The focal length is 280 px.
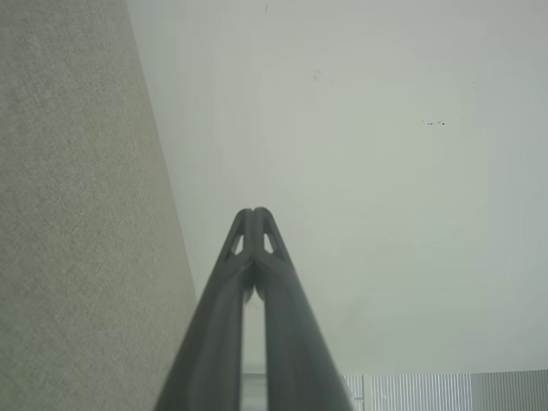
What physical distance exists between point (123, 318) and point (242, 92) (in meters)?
0.43

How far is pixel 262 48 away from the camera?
49.0 cm

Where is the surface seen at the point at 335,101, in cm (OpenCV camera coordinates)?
(12.3, -20.8, 55.3)

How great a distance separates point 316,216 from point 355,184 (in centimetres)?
12.7

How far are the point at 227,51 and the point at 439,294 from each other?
2.889 feet

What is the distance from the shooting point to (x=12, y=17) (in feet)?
0.47

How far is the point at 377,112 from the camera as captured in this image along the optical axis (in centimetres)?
57.1

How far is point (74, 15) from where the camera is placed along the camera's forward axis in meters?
0.20

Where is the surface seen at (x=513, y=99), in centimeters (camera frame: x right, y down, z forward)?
(49.1, -21.8, 55.8)

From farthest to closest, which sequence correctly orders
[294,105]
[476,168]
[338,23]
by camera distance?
[476,168] → [294,105] → [338,23]

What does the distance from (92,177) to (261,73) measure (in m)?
0.39

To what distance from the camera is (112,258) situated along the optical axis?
0.24 m

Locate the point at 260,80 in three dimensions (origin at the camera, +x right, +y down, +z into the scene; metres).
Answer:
(-0.026, -0.238, 0.523)

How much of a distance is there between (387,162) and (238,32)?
41.5 cm

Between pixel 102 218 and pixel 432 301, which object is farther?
pixel 432 301

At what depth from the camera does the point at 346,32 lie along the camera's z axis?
19.00 inches

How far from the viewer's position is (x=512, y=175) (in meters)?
0.67

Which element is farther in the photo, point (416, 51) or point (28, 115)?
point (416, 51)

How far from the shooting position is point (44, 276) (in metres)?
0.17

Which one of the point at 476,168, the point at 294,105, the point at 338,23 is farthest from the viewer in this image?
the point at 476,168

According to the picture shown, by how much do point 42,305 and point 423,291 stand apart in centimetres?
93.5

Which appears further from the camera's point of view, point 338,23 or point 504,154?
point 504,154

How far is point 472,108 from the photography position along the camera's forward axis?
57.0 cm
